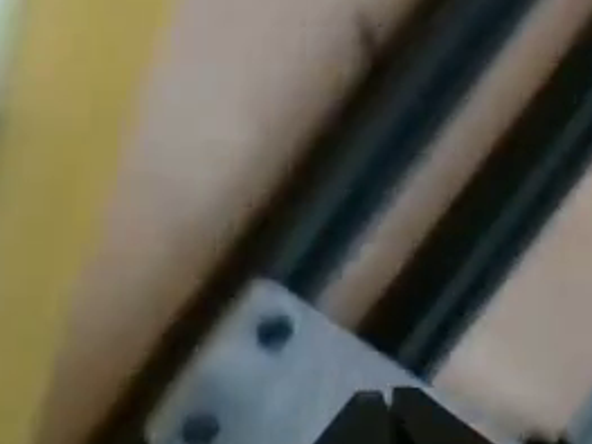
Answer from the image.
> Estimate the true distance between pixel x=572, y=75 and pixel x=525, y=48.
2.1 centimetres
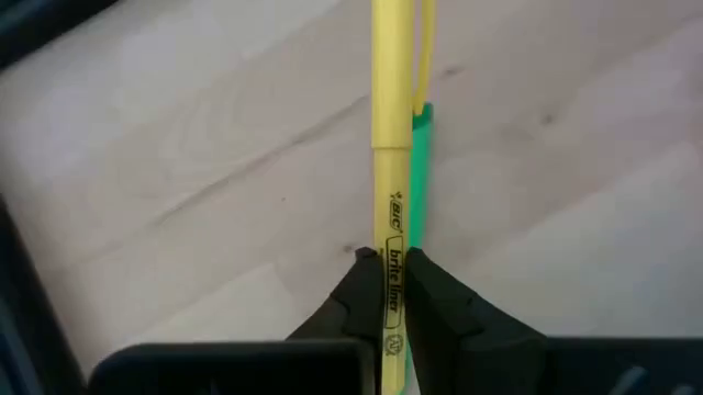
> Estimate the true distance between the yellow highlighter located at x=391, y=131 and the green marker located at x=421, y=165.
7.4 centimetres
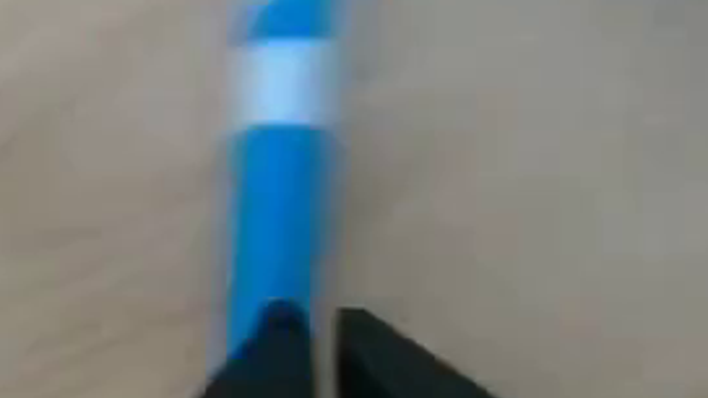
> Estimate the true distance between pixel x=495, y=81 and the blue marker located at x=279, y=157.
3.5 centimetres
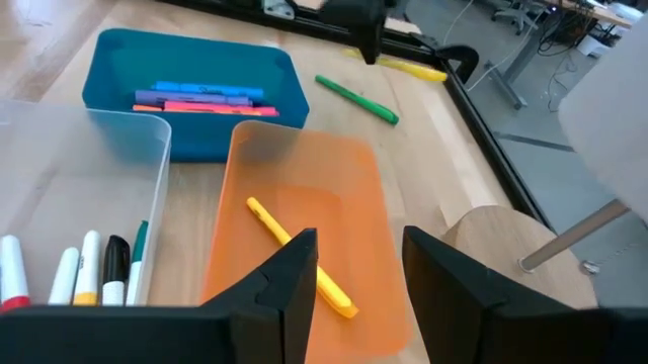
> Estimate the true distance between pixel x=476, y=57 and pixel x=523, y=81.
295.7 centimetres
